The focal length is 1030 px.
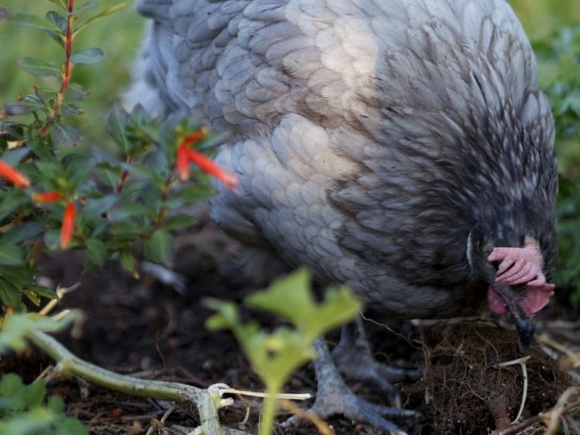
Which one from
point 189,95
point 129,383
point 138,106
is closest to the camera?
point 138,106

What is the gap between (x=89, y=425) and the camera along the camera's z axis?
2.81 metres

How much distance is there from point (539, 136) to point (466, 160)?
226mm

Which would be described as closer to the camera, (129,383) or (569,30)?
(129,383)

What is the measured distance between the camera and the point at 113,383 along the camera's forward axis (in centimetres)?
275

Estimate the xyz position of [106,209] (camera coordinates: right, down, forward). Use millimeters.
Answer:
(-369, -16, 2075)

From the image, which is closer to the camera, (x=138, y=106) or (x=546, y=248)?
(x=138, y=106)

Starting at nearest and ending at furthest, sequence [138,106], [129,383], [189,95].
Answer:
[138,106]
[129,383]
[189,95]

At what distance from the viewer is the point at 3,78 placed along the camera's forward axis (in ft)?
16.0

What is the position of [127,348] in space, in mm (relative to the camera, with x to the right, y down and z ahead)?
(-552, 442, 3507)

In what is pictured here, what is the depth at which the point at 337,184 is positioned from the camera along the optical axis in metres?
2.88

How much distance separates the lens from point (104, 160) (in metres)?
2.19

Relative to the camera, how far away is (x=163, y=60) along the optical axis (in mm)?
3584

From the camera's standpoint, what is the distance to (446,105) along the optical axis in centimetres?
288

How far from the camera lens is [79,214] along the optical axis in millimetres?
2082

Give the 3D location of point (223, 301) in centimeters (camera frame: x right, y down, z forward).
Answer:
(-24, 31, 381)

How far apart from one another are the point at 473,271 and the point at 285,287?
1363 millimetres

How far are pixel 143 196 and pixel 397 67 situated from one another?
3.45 feet

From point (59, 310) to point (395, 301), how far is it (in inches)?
50.3

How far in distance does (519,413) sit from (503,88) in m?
0.89

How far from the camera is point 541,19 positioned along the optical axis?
5.16m

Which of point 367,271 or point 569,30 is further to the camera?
point 569,30

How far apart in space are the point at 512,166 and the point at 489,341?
0.49m
